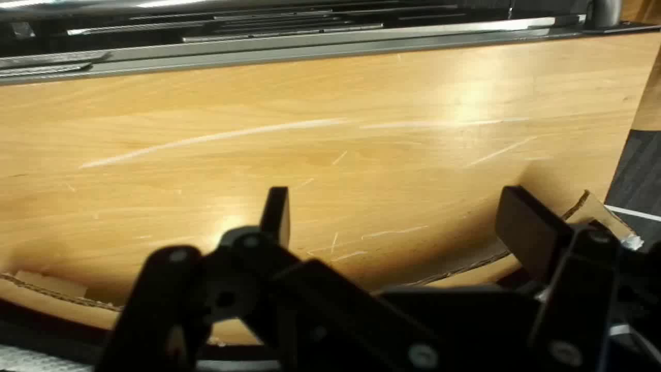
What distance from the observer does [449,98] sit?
0.355 meters

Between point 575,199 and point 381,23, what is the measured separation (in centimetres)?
31.3

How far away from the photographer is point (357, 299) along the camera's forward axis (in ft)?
0.277

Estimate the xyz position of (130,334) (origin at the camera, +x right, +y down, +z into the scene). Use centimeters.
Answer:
(-4.2, 3.2, 7.9)

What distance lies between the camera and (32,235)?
353mm

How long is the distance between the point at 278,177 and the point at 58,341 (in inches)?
9.18

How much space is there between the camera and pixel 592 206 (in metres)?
0.375

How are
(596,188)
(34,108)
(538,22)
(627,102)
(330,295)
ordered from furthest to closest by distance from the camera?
(596,188)
(627,102)
(538,22)
(34,108)
(330,295)

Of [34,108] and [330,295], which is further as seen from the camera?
[34,108]

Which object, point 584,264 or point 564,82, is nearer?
point 584,264

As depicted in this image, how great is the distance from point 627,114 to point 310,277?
45.1 centimetres

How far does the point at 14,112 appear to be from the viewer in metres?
0.304

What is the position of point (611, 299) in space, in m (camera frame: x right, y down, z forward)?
(0.061, 0.026, 0.084)

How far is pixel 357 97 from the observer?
34.1 centimetres

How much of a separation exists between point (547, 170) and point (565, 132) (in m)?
0.044

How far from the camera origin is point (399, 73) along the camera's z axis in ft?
1.104

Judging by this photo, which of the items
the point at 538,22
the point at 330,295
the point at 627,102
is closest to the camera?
the point at 330,295

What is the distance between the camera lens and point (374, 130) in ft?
1.176

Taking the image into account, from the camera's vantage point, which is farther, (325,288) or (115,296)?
(115,296)

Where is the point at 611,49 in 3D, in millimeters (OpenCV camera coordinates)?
(265, -126, 360)

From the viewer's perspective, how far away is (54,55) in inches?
11.63

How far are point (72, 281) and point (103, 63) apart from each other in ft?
0.744

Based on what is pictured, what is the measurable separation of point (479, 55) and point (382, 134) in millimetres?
111
